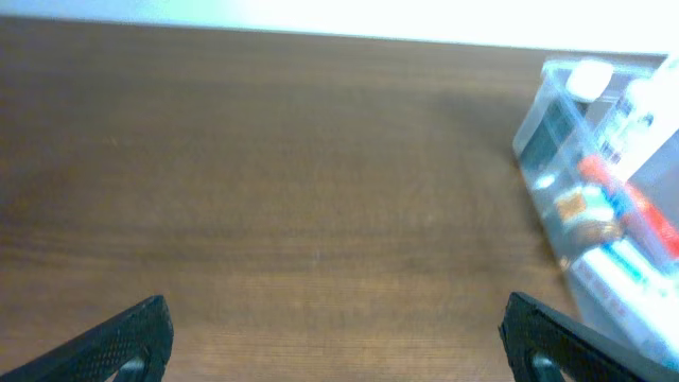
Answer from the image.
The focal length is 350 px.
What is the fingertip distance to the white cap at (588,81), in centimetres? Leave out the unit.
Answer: 33.9
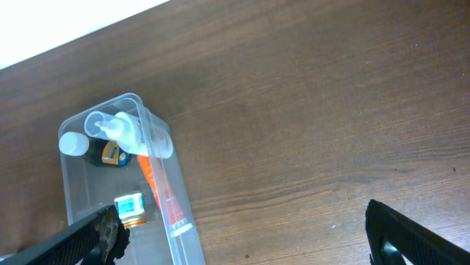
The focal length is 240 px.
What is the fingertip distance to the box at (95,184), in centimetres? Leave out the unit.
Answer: 37.2
